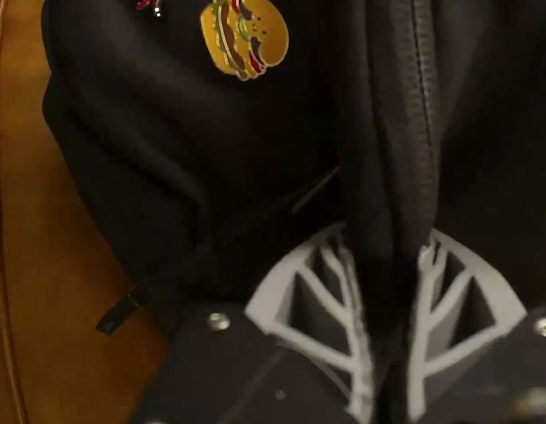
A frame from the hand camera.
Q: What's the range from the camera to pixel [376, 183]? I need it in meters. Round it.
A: approx. 0.09 meters
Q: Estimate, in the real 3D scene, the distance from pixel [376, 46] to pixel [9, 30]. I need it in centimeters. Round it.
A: approx. 39 centimeters
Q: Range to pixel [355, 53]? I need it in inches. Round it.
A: approx. 3 inches
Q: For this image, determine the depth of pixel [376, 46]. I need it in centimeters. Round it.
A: approx. 9 centimeters
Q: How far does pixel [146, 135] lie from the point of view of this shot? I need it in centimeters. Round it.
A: approx. 14 centimeters
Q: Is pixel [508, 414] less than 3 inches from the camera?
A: yep
